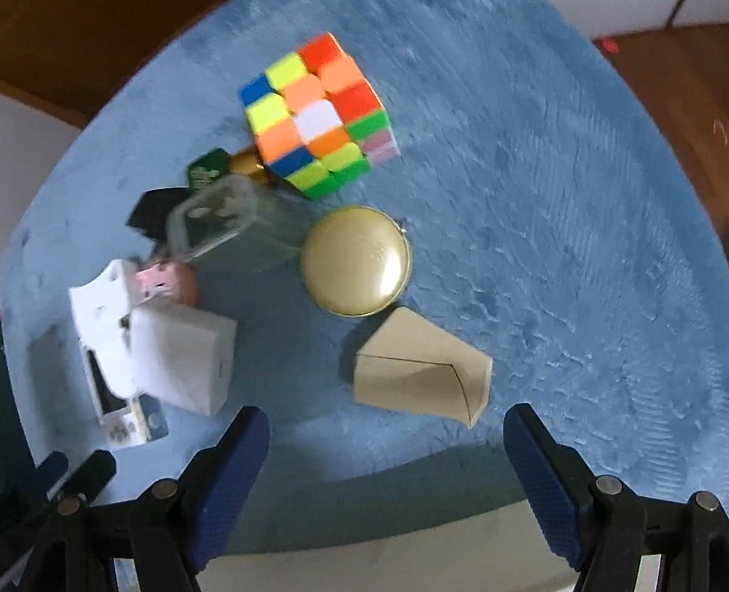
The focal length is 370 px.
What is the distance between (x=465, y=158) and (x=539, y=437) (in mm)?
139

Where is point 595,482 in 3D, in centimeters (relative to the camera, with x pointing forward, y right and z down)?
(6.6, 5.3, 4.3)

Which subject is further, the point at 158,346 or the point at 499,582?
the point at 158,346

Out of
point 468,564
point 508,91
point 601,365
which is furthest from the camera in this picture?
point 508,91

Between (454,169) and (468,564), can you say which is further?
(454,169)

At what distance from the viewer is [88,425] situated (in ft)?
0.80

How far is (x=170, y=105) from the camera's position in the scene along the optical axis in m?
0.24

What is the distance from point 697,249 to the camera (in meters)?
0.14

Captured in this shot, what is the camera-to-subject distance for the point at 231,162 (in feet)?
0.59

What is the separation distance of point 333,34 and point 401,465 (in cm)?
26.2

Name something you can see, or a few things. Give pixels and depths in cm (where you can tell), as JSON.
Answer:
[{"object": "beige wedge box", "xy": [419, 374], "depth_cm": 15.3}, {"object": "console", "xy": [125, 422], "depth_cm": 20.4}, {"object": "colourful puzzle cube", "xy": [315, 113], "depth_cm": 14.2}, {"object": "clear plastic box", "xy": [237, 230]}, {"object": "round gold tin", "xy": [354, 271], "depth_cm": 17.1}]

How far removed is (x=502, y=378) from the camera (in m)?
0.16

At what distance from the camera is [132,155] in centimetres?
24.4

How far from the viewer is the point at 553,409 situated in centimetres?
15.5

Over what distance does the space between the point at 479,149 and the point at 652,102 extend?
3.298ft

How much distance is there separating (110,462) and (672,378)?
307 mm

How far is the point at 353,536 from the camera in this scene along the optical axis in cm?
17.7

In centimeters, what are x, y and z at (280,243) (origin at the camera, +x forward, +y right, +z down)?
(17.5, -4.0, -2.5)
